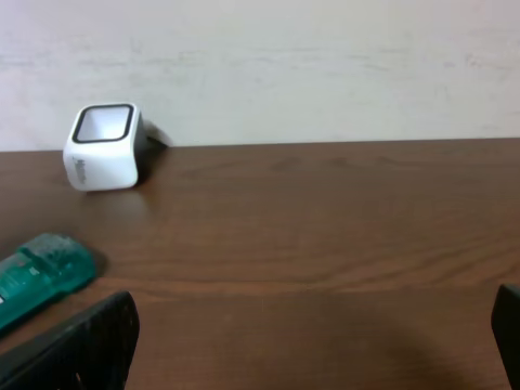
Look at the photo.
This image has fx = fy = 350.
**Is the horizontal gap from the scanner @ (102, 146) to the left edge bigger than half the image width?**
no

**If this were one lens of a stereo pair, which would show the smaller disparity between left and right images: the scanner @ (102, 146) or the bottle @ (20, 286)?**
the scanner

